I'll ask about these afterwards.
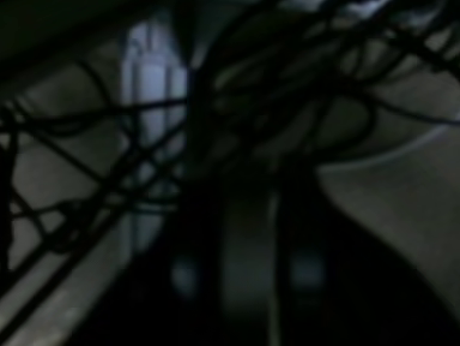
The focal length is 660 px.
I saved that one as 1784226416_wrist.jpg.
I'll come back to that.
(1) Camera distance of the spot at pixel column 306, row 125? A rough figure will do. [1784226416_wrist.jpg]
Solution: 24 inches
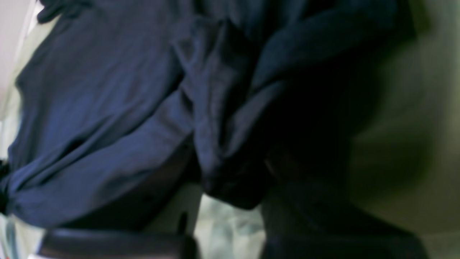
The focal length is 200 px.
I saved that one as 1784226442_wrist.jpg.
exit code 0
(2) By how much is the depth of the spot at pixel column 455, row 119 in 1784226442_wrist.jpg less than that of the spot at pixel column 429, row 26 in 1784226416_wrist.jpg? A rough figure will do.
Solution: 16 inches
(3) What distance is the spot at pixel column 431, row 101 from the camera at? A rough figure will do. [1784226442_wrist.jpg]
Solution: 3 inches
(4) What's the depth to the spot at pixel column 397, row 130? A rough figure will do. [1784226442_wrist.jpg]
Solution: 4 inches
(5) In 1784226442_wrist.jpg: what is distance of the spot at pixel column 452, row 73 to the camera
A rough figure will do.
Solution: 3 inches
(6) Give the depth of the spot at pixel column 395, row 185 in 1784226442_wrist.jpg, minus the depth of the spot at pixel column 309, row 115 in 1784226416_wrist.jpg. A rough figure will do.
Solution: -20 inches
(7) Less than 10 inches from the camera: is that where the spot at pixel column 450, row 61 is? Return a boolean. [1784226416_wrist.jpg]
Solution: false
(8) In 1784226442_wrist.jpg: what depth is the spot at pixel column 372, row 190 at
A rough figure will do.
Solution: 4 inches
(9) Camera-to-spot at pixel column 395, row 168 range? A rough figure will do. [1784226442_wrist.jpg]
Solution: 4 inches
